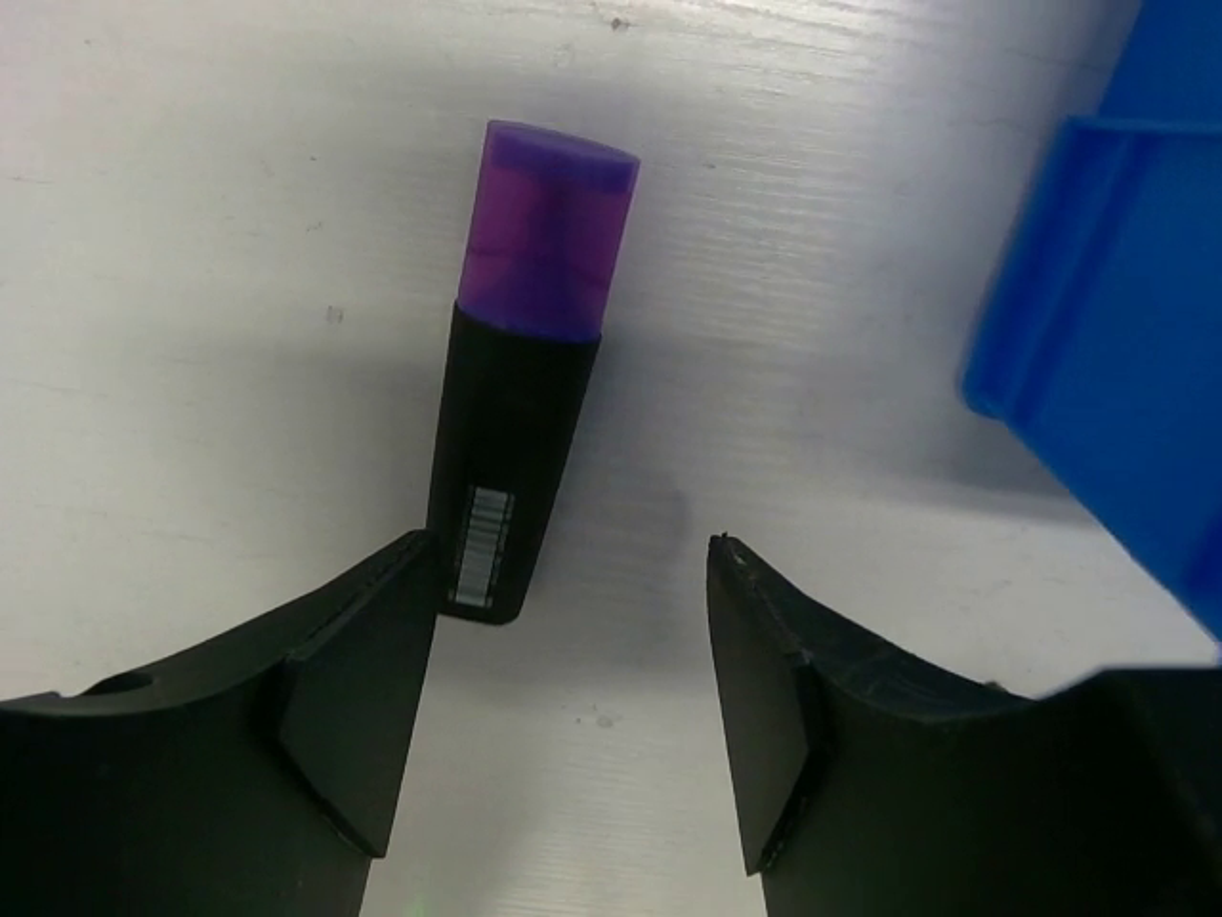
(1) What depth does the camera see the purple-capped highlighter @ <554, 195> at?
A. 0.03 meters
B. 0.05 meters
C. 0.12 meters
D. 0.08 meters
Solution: C
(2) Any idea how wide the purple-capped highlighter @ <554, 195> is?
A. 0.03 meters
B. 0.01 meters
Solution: A
